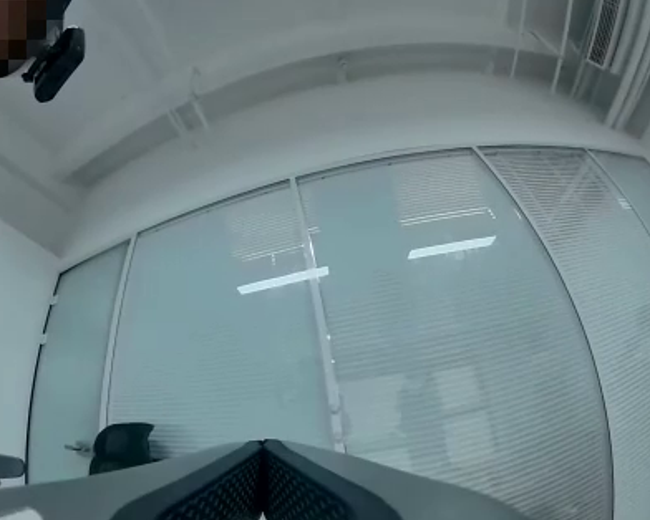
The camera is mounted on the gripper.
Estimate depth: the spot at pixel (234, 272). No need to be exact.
4 ft
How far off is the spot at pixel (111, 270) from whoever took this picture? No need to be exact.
4 ft
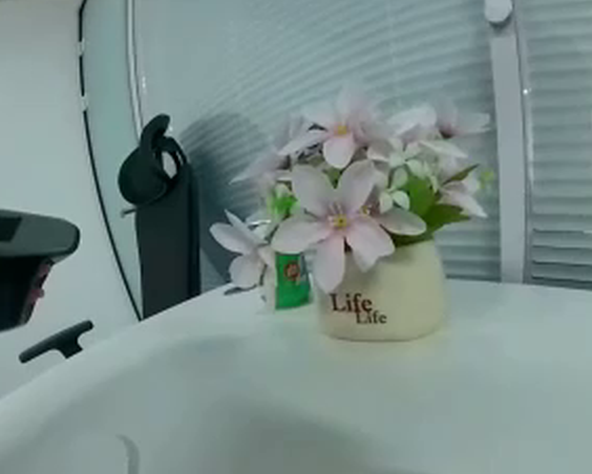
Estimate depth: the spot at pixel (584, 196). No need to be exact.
1 ft
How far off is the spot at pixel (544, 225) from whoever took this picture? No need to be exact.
1 ft
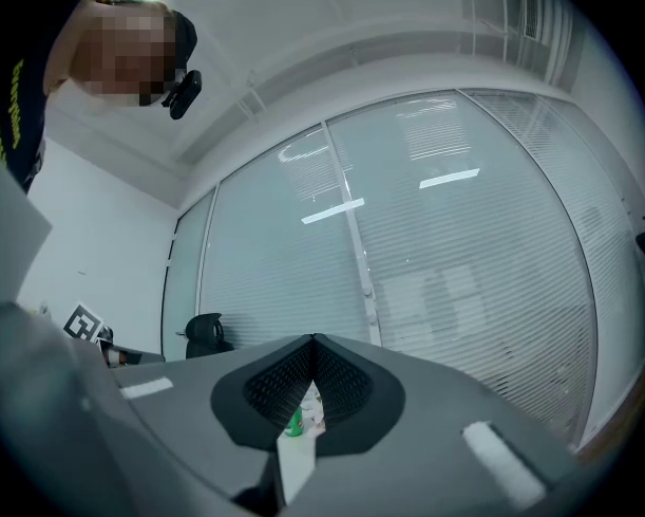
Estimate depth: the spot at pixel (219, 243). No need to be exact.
3 ft
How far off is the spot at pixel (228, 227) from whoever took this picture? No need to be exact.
3 ft
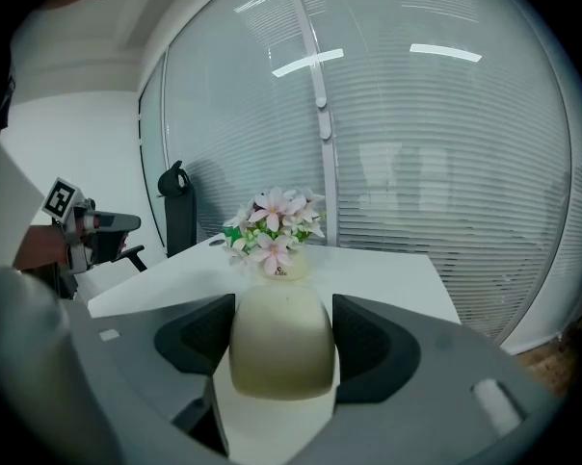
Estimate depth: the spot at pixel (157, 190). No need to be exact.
3 ft
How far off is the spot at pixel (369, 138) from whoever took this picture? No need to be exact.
1 ft
